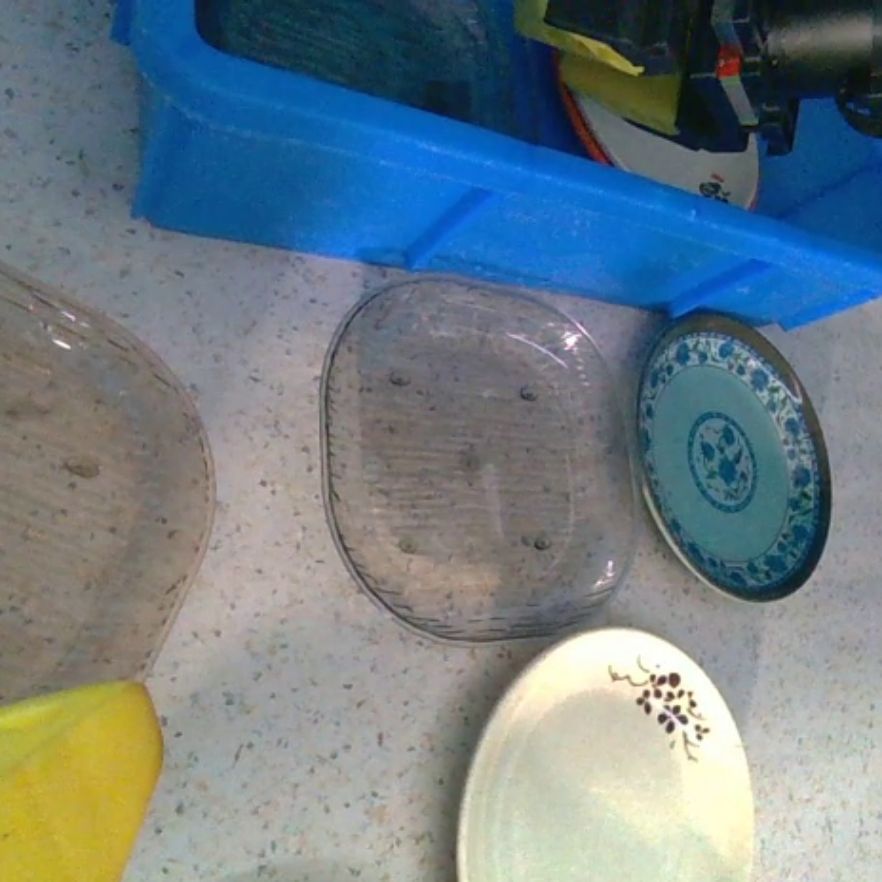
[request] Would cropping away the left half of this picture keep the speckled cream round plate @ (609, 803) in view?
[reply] yes
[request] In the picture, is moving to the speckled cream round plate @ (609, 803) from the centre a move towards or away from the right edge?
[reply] towards
